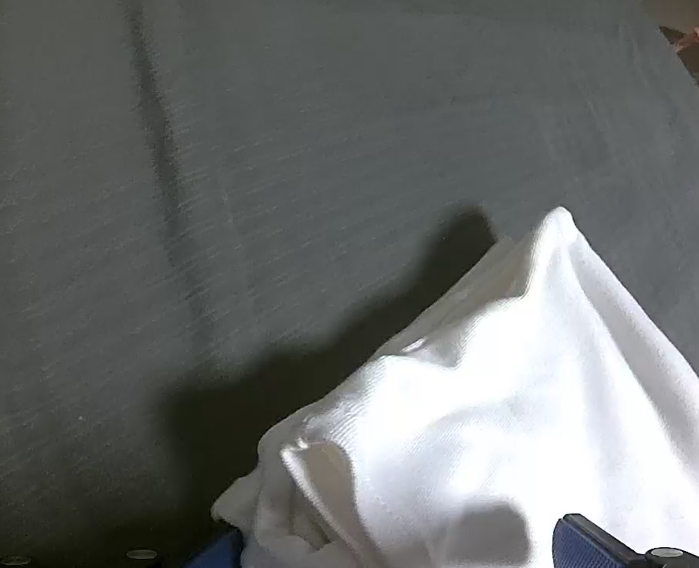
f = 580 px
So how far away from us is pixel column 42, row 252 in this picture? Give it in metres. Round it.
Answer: 0.13
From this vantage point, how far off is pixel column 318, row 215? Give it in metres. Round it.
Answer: 0.19
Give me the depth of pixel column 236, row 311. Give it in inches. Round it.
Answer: 6
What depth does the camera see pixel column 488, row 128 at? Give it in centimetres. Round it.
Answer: 26
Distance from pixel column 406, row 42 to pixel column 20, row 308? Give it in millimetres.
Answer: 198
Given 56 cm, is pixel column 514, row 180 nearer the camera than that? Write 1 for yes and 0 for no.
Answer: 1
